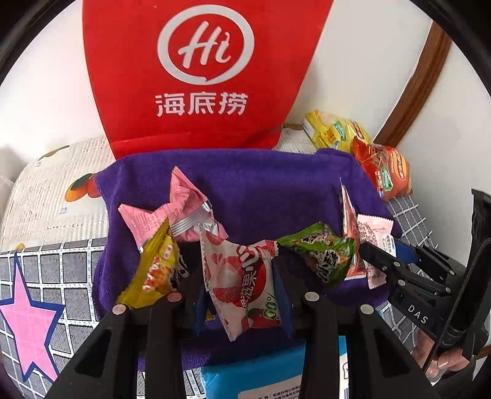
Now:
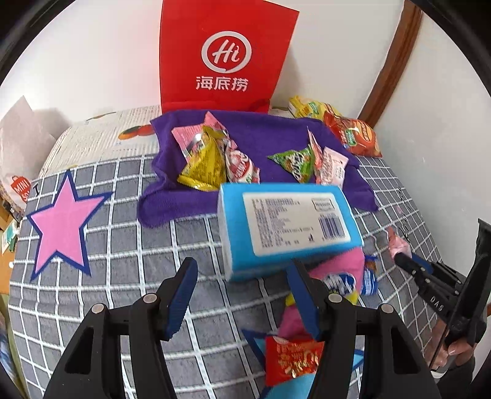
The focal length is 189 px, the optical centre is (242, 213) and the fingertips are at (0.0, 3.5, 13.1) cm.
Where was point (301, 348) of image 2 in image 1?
out of view
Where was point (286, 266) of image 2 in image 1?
out of view
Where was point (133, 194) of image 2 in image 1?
[85, 316]
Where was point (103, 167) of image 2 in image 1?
[47, 259]
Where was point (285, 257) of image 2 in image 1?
out of view
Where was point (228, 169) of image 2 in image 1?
[214, 300]
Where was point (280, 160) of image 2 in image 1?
[299, 252]
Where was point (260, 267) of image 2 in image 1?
out of view
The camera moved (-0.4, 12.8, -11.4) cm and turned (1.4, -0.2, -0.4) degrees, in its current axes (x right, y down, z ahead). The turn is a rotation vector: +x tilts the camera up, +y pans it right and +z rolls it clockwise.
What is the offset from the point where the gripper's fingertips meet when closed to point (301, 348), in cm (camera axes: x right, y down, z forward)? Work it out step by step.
In image 1: out of view, so can't triangulate
Estimated depth ≈ 14.1 cm
Right of the camera ≈ 5.7 cm
Down from the camera ≈ 13.0 cm
Offset = (right, down, depth) − fingertips = (5.7, 13.0, 14.1) − (0.0, 3.5, 13.1) = (5.7, 9.5, 1.0) cm
Between the fingers? no
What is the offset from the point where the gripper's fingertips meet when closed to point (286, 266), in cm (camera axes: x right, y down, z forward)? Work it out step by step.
In image 1: out of view, so can't triangulate
Estimated depth ≈ 18.0 cm
Right of the camera ≈ 4.4 cm
Down from the camera ≈ 5.3 cm
Offset = (right, down, depth) − fingertips = (4.4, 5.3, 18.0) − (0.0, 3.5, 13.1) = (4.4, 1.8, 4.9) cm
Between the fingers? no
